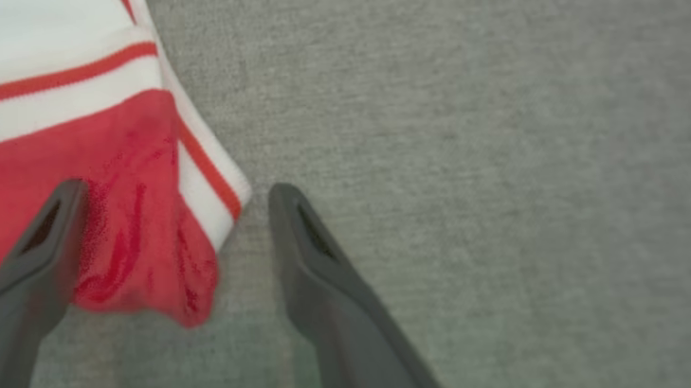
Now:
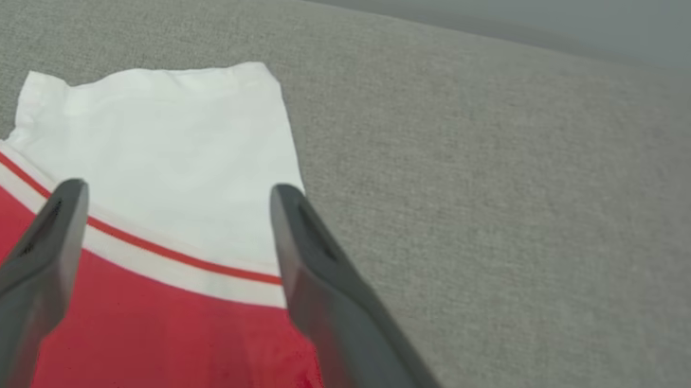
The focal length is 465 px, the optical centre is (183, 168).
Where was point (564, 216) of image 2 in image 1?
out of view
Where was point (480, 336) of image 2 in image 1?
out of view
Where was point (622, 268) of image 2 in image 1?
out of view
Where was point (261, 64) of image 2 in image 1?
out of view
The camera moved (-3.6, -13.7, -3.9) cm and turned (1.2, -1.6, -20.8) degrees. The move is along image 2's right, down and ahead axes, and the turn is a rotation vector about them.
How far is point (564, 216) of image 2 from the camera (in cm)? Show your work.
In image 1: out of view, so can't triangulate
Estimated depth ≈ 20.9 cm
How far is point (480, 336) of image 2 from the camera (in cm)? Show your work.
In image 1: out of view, so can't triangulate
Estimated depth ≈ 18.4 cm
